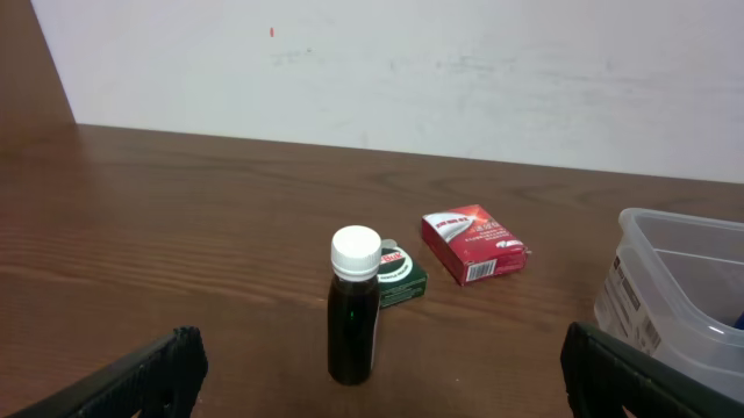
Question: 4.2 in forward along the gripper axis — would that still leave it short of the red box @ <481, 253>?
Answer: yep

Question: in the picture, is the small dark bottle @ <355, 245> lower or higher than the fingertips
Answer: higher

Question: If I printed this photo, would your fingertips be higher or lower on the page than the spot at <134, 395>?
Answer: higher

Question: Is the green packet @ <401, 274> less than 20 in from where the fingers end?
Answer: yep

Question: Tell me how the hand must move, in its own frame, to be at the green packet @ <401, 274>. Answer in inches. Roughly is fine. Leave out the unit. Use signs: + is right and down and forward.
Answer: +1, +5, +8

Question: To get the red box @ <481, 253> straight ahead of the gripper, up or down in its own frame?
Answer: down

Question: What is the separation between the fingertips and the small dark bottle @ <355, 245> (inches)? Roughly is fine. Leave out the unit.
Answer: 5

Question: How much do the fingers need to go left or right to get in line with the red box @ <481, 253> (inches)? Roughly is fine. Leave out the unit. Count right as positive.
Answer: +4

